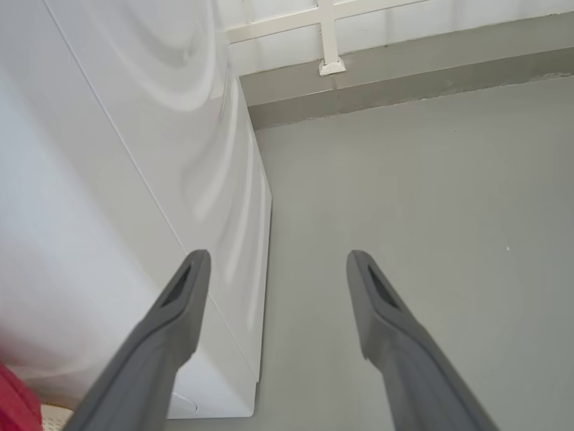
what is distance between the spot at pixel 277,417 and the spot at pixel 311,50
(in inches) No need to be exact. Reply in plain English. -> A straight line from the spot at pixel 277,417 to the spot at pixel 311,50 would be 40 inches long.
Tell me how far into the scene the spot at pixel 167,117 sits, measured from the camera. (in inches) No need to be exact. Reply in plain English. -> The spot at pixel 167,117 is at a depth of 11 inches.
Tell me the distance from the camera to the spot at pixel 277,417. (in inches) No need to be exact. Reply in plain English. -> The distance between the lens and the spot at pixel 277,417 is 16 inches.
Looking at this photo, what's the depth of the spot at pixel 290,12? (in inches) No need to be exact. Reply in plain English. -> Seen from the camera, the spot at pixel 290,12 lies at a depth of 39 inches.
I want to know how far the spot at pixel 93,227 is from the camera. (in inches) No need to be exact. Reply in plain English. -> Seen from the camera, the spot at pixel 93,227 lies at a depth of 7 inches.
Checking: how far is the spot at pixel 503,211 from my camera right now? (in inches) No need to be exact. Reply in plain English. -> The z-distance from the camera to the spot at pixel 503,211 is 24 inches.
